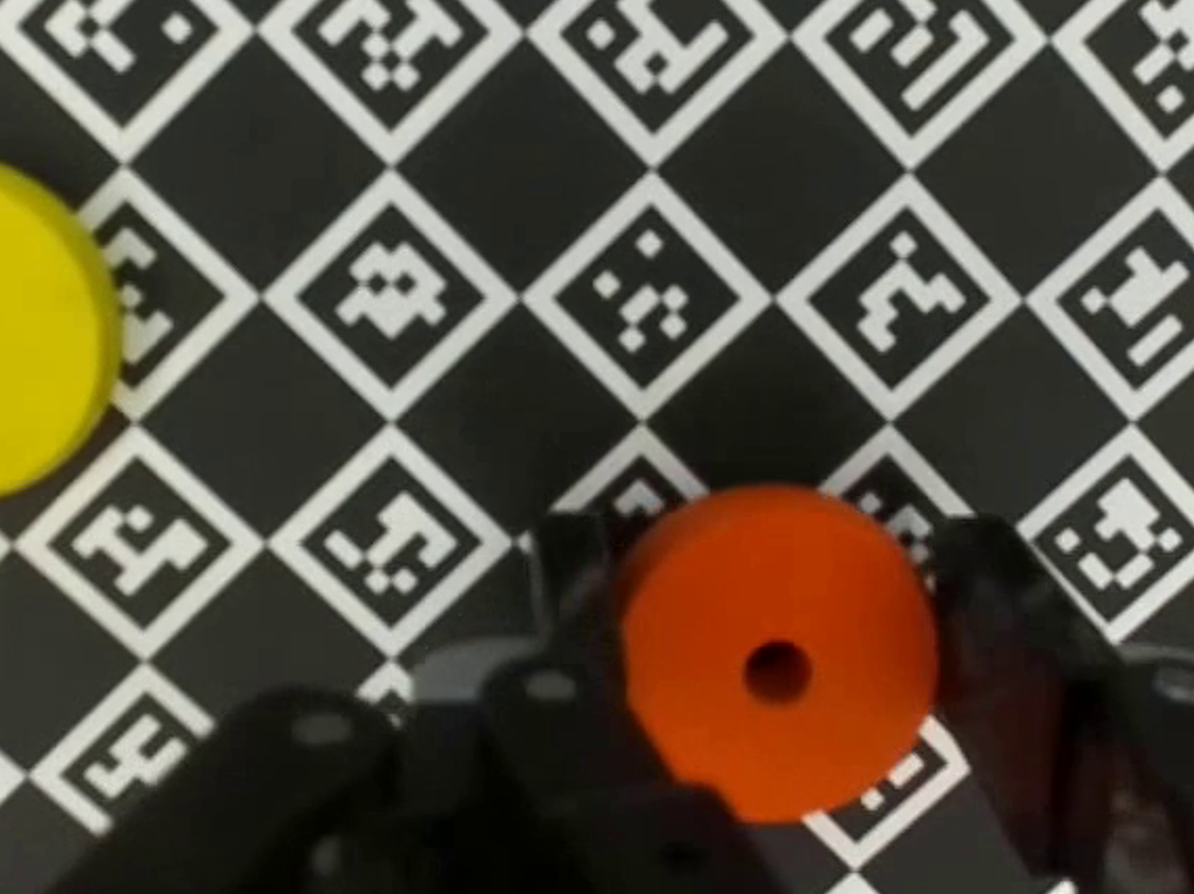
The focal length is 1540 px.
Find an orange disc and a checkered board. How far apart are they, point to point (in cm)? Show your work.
Orange disc: pixel (776, 608), depth ≈ 16.1 cm
Checkered board: pixel (702, 68), depth ≈ 16.3 cm
Gap in the image plane ≈ 5.8 cm
Depth gap = 16.3 - 16.1 = 0.2 cm
Distance = sqrt(gap in the image plane^2 + depth gap^2) = sqrt(5.8^2 + 0.2^2) = 5.8 cm
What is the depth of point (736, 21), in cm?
16.2
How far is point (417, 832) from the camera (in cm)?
11.6
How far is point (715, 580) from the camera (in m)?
0.160
